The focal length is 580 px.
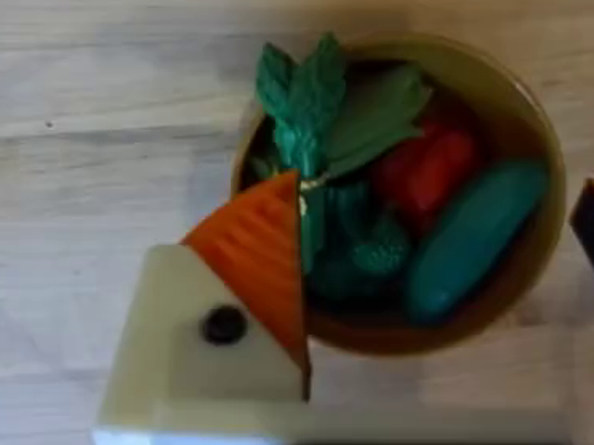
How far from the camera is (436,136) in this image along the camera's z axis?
0.285 m

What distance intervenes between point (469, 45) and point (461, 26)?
1.3 centimetres

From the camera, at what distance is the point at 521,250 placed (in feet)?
0.887

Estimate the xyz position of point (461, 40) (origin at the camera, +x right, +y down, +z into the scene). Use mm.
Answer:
(97, -107, 339)

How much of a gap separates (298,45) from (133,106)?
0.100 meters

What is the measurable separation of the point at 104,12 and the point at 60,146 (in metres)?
0.079

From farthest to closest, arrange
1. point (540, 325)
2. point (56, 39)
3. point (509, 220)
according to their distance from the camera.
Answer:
point (540, 325), point (56, 39), point (509, 220)

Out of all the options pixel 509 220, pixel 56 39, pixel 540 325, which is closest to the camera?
pixel 509 220

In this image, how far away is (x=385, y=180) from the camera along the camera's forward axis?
28.9cm

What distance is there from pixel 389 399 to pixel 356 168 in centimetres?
15.0

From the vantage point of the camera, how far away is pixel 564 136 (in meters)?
0.346

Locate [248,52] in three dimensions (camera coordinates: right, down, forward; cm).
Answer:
(-2.7, -9.7, 32.8)

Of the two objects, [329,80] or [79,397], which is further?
[79,397]

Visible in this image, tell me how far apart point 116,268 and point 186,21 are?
14.4 cm

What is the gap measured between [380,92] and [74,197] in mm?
178

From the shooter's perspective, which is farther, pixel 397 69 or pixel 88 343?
pixel 88 343

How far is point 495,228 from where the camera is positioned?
26.0cm

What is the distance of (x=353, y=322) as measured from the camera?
286mm

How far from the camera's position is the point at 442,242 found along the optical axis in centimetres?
27.0

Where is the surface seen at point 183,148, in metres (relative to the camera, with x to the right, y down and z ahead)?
(-0.064, -0.042, 0.329)

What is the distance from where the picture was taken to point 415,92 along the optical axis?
27.6cm

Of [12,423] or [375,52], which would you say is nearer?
[375,52]

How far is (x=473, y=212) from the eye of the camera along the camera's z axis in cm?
26.4
